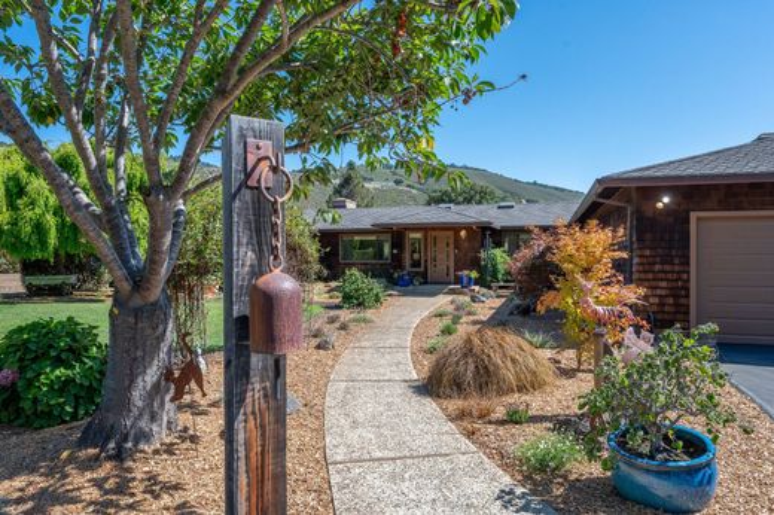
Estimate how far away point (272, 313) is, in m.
1.664
